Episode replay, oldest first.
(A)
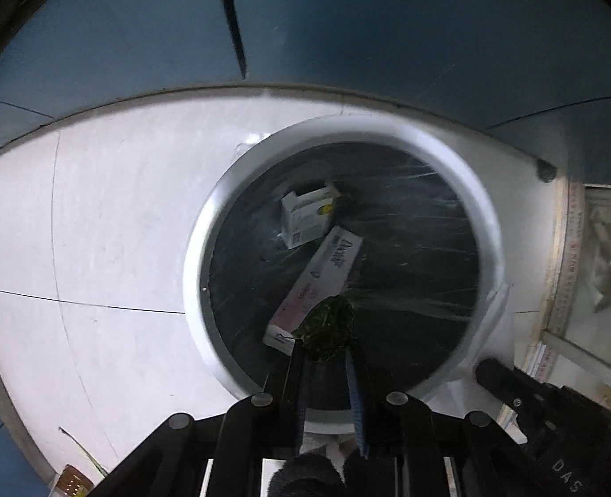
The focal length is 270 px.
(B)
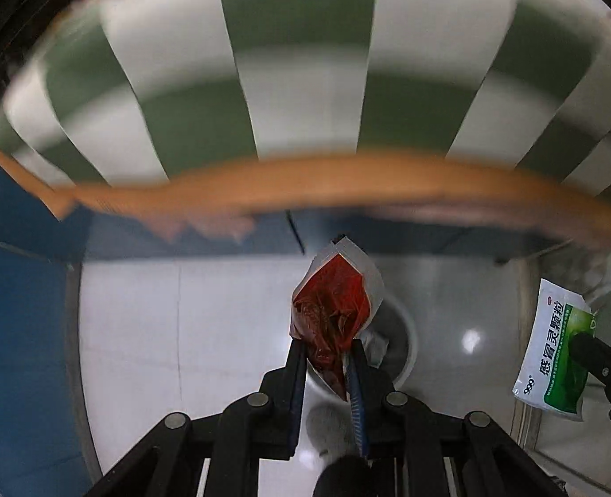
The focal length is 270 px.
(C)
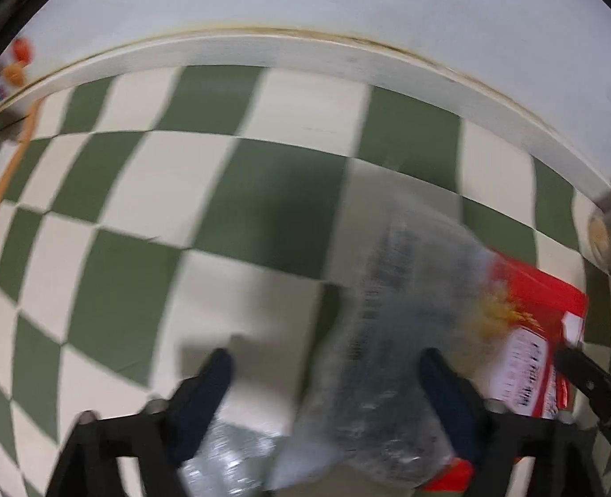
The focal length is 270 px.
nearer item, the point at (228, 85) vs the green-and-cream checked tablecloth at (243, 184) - the green-and-cream checked tablecloth at (243, 184)
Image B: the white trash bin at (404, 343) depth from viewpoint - 54.2 centimetres
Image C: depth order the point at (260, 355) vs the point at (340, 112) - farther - the point at (340, 112)
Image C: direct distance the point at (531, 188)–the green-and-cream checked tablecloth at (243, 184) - 24.5 centimetres
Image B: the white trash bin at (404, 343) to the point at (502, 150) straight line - 47.0 centimetres
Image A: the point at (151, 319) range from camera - 48.4 centimetres
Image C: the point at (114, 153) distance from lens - 17.7 centimetres
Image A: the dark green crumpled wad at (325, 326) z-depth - 11.8 centimetres
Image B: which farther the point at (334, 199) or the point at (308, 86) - the point at (334, 199)
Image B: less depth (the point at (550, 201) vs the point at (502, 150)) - the point at (502, 150)
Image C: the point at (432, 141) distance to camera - 18.5 centimetres
